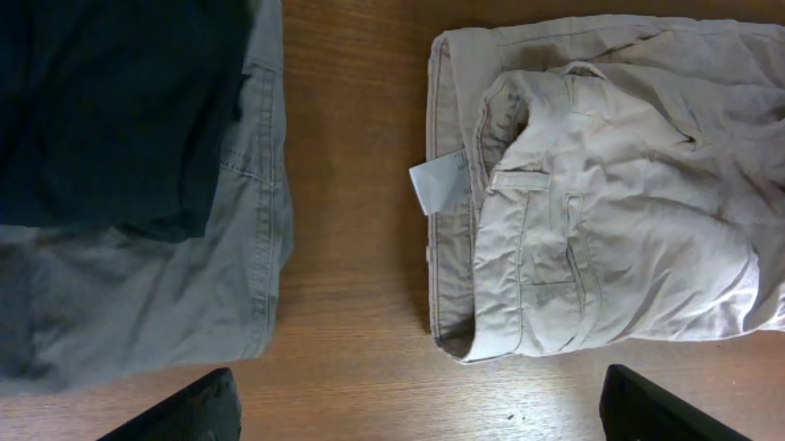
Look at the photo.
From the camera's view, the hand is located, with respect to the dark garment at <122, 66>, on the right.
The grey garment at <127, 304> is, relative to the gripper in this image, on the left.
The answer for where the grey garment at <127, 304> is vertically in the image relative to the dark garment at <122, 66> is down.
